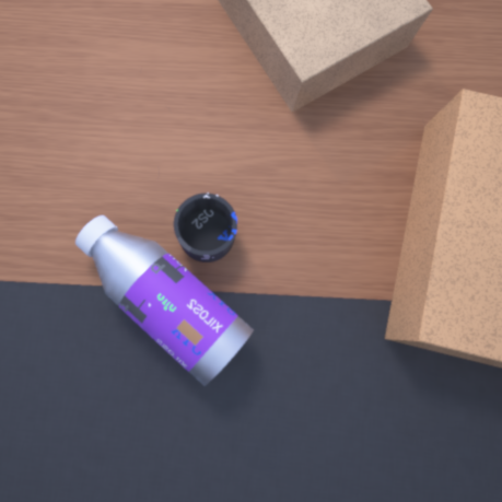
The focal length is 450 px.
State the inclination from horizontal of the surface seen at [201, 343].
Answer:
approx. 10°
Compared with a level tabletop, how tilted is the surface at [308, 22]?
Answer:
approx. 0°
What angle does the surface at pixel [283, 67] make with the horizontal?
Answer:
approx. 90°
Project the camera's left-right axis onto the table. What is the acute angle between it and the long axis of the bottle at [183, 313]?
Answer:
approx. 41°
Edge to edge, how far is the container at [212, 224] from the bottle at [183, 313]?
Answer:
approx. 0.4in
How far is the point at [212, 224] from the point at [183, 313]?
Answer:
approx. 3.5in
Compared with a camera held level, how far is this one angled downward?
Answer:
approx. 80°
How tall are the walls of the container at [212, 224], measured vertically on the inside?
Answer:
approx. 1.4in
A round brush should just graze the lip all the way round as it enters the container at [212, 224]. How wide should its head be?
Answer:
approx. 1.6in
